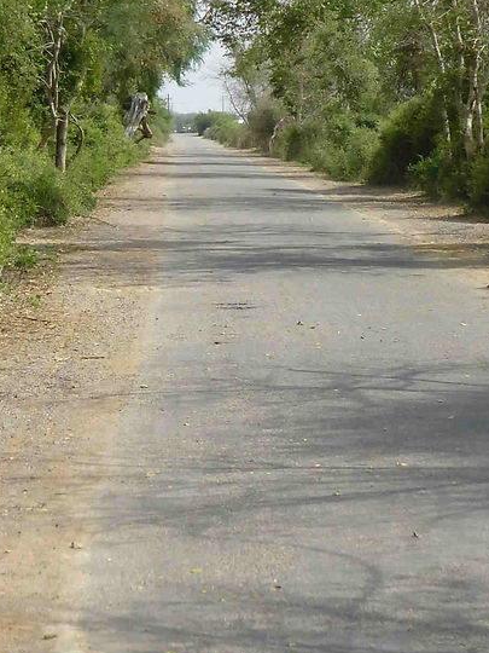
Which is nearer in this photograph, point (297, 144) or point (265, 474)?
point (265, 474)

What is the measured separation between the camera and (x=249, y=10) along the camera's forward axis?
4477 cm

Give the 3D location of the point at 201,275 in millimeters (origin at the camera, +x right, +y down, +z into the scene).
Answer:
(-550, -653, 20079)

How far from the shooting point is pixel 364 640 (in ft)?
20.0

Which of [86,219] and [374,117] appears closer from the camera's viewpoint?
[86,219]

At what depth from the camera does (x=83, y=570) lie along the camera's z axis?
23.2ft

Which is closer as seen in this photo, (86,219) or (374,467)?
(374,467)

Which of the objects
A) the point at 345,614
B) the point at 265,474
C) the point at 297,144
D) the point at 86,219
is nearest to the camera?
the point at 345,614

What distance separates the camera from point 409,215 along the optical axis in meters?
33.5

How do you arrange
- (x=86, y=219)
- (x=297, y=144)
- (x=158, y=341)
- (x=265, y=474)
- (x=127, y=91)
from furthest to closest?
1. (x=297, y=144)
2. (x=127, y=91)
3. (x=86, y=219)
4. (x=158, y=341)
5. (x=265, y=474)

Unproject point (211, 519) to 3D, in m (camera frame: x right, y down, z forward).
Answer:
(-0.16, 0.96, 7.91)

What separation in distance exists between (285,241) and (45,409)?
15.0 m

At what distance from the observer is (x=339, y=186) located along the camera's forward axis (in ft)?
163

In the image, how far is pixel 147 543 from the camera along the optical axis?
7521 millimetres

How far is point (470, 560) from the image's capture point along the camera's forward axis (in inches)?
280

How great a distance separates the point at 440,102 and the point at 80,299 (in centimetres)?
2464

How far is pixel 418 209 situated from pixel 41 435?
2666cm

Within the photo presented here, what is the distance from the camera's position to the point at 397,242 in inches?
1008

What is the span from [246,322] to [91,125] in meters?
32.7

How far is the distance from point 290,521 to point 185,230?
21.0m

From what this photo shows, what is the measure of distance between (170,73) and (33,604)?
5333 cm

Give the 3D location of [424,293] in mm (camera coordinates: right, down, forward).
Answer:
(2016, -374, 17718)

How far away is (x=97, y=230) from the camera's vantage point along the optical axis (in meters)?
28.6
